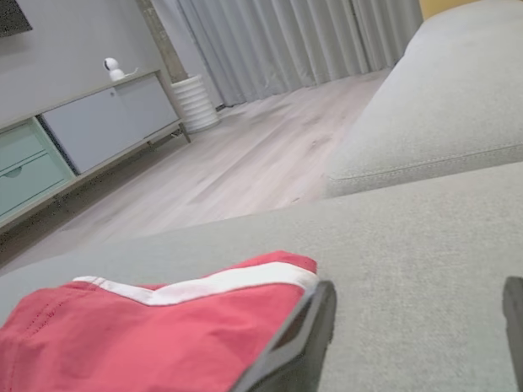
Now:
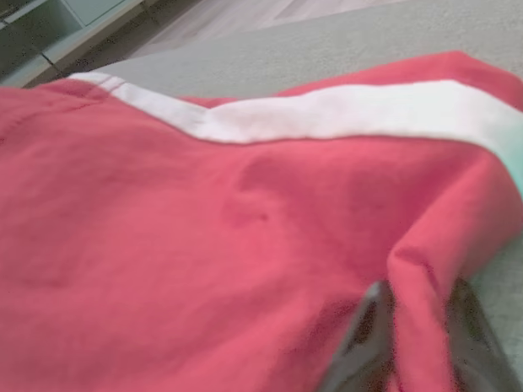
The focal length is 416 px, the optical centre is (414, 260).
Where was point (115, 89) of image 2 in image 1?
[101, 284]
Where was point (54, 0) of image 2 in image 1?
out of view
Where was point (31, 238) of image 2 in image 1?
[71, 354]
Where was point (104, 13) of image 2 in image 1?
[15, 206]
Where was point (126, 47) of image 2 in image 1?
[33, 235]
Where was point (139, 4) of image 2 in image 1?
[52, 197]
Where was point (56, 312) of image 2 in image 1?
[87, 384]
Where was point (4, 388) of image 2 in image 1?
out of view
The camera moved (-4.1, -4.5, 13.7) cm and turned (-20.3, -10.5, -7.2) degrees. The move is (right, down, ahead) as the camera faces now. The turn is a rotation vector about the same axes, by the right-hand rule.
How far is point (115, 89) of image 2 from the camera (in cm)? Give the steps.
Same point in image 1: (101, 284)
Lens distortion: too large to triangulate
Depth by eye ≈ 14.0 cm
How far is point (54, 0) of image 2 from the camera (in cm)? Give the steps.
Same point in image 1: out of view, so can't triangulate
Depth by eye ≈ 153.1 cm
